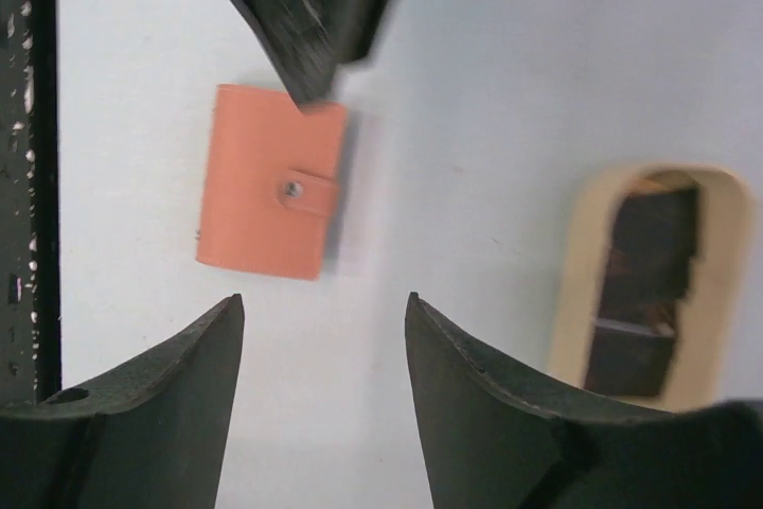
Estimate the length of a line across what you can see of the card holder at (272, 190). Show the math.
Actual size ≈ 7.6 cm
Edges: (207, 173), (338, 191)
Size in pixels = sqrt((338 - 207)^2 + (191 - 173)^2) = 132 px
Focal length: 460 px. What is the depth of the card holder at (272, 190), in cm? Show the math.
Depth = focal length * actual size / size in pixels = 460 * 7.6 / 132 = 26.5 cm
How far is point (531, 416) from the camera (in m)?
0.060
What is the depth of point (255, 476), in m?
0.329
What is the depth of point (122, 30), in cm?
26.3
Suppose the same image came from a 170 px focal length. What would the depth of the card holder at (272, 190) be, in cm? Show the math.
Depth = focal length * actual size / size in pixels = 170 * 7.6 / 132 = 9.8 cm
